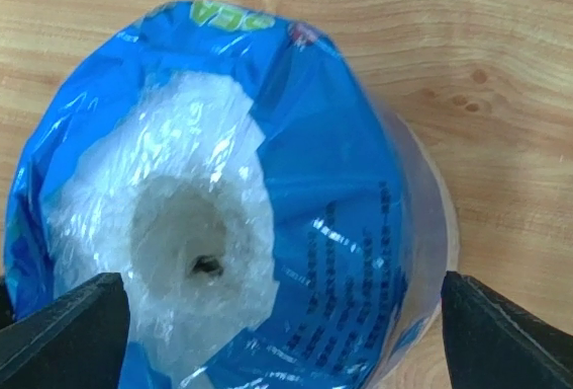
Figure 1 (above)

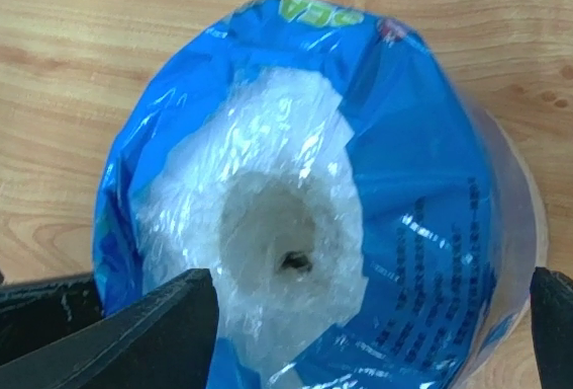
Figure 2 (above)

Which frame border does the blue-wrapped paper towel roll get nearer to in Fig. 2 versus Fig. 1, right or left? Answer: right
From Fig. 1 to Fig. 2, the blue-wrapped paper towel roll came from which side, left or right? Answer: left
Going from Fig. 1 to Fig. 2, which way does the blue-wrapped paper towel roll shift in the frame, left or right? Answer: right
